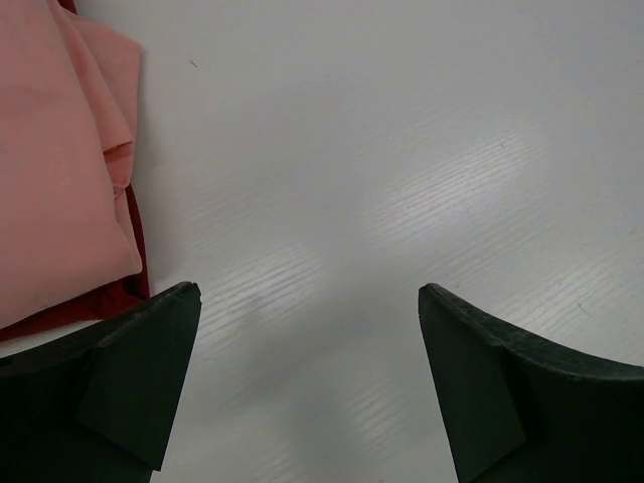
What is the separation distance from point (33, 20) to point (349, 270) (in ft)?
0.68

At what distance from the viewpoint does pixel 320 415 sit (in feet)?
0.76

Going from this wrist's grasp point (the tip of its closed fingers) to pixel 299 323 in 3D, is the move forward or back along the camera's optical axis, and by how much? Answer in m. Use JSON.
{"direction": "forward", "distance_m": 0.091}

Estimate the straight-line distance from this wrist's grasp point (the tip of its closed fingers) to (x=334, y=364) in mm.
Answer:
105

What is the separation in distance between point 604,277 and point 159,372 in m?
0.27

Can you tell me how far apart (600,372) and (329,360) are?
0.19 m

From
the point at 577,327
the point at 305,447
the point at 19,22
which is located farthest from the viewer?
the point at 577,327

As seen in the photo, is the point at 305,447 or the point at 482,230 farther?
the point at 482,230

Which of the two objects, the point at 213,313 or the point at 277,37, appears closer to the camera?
the point at 213,313

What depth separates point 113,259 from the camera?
190 millimetres

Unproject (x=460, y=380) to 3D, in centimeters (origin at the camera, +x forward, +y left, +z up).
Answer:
(10.7, -3.7, -3.6)

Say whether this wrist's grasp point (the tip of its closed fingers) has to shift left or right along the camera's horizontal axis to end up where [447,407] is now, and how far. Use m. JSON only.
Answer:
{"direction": "right", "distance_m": 0.043}

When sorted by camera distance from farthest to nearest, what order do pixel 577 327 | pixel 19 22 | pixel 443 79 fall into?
pixel 443 79 > pixel 577 327 > pixel 19 22

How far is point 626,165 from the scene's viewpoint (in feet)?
0.88

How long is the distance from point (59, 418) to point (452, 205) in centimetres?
23.6

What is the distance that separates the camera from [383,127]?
0.865 ft

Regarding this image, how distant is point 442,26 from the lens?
0.913 feet

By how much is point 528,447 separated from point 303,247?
18.7cm

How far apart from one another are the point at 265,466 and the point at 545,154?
269 mm

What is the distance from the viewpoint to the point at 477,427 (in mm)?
95

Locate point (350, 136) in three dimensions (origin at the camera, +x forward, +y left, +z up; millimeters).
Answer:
(261, -17, 74)

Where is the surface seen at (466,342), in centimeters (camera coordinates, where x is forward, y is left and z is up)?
(10.2, -3.7, -2.5)

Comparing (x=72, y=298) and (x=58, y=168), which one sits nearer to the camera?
(x=58, y=168)

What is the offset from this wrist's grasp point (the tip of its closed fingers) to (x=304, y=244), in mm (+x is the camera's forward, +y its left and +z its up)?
(99, 7, 18)

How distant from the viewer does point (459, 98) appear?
0.27 meters

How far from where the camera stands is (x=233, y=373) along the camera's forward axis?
23.4 cm

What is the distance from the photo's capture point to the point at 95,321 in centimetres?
22.9
